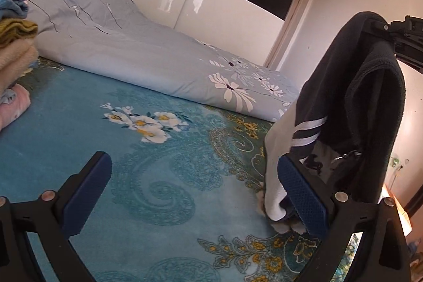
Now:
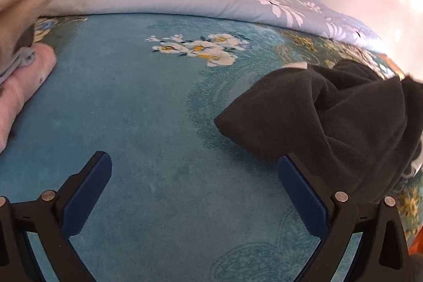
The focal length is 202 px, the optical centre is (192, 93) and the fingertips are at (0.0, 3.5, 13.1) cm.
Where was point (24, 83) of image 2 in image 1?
[3, 116]
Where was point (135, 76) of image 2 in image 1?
[82, 136]
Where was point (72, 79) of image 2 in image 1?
[37, 124]
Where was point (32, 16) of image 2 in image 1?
[16, 75]
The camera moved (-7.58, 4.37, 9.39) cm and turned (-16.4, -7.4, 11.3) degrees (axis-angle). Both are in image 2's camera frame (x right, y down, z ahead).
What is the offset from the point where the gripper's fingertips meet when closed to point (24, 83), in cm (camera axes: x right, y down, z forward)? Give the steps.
Same point in image 1: (3, 116)
Lens distortion: too large to triangulate
Estimated depth ≈ 20.2 cm
Right of the camera ≈ -23.0 cm
Down from the camera ≈ -1.4 cm
From the fingertips = (right, down, depth) − fingertips = (-23.0, -1.4, 20.2) − (0.0, 3.5, 13.1) = (-23.0, -4.9, 7.1) cm
Between the fingers? no
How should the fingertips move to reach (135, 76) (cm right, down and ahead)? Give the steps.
Same point in image 1: (82, 136)
Lens distortion: too large to triangulate
Estimated depth ≈ 31.2 cm
Right of the camera ≈ -9.2 cm
Down from the camera ≈ -2.7 cm
From the fingertips = (right, down, depth) − fingertips = (-9.2, -2.7, 31.2) − (0.0, 3.5, 13.1) = (-9.2, -6.2, 18.1) cm
Between the fingers? no
